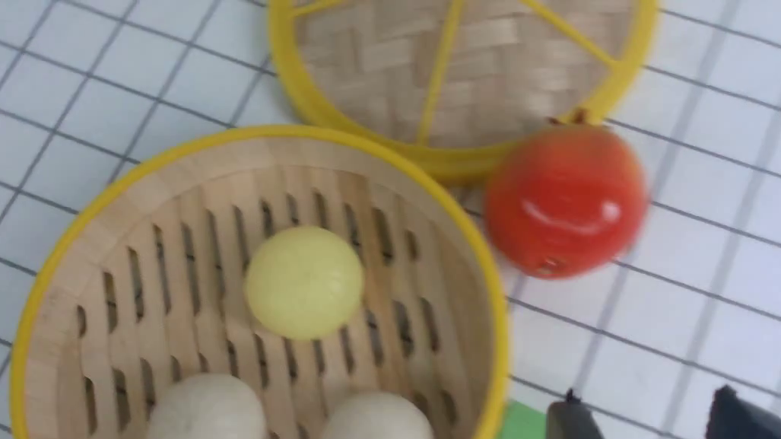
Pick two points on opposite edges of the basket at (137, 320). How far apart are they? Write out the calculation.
True size ≈ 22.0 cm
Edge pixels: (17, 337), (506, 337)
Apparent size = 506 − 17 = 489 px
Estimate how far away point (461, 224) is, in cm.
31.5
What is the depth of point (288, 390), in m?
0.34
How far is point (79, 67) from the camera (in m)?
0.43
